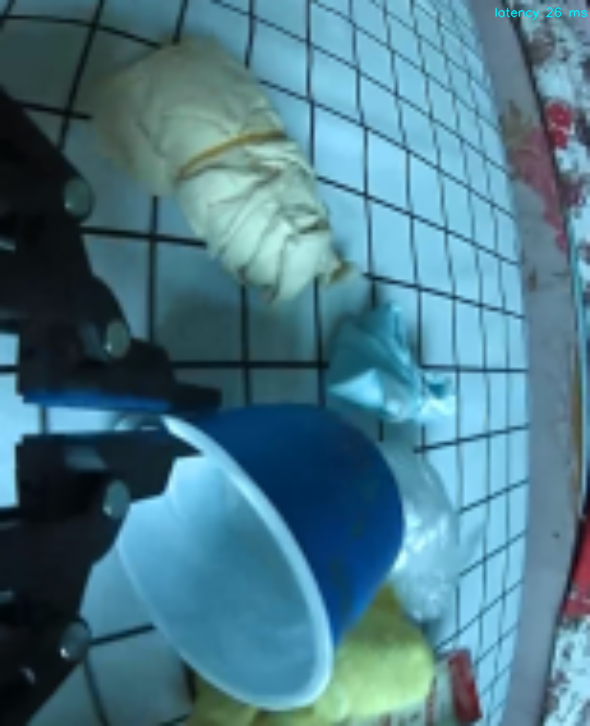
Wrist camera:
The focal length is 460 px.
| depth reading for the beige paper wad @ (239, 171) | 0.138 metres. |
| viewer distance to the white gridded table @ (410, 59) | 0.278 metres. |
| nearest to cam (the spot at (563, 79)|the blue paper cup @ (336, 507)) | The blue paper cup @ (336, 507). |
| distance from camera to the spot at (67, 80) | 0.130 metres. |
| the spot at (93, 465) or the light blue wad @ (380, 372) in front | The spot at (93, 465). |
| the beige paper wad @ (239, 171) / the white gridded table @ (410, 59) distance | 0.240 metres. |
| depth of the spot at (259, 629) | 0.119 metres. |
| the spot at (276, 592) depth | 0.130 metres. |
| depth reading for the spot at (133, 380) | 0.086 metres. |
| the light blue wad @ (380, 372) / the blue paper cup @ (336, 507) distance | 0.087 metres. |
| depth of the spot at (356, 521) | 0.100 metres. |
